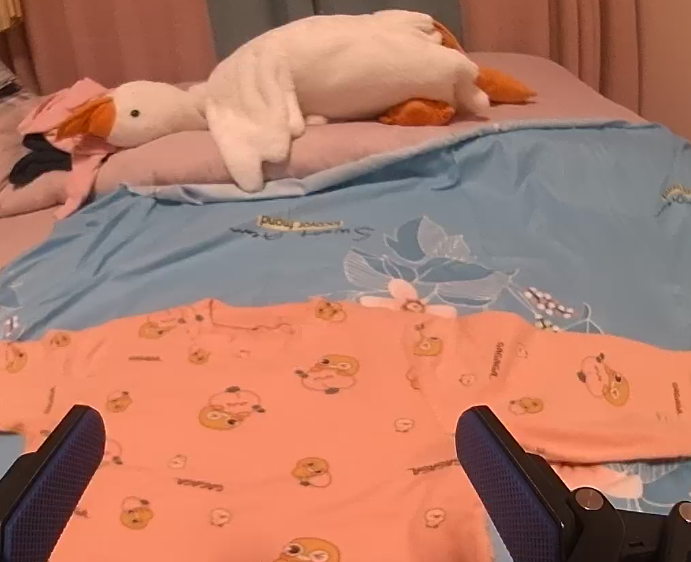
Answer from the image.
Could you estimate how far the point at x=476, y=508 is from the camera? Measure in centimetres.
21.8cm.
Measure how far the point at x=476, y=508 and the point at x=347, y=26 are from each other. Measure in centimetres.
70.7cm.
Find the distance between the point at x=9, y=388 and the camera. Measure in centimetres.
31.3cm.
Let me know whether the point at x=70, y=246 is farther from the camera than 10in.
Yes.
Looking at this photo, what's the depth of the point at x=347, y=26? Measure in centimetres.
63.3cm.
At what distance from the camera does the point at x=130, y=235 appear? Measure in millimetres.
538mm.
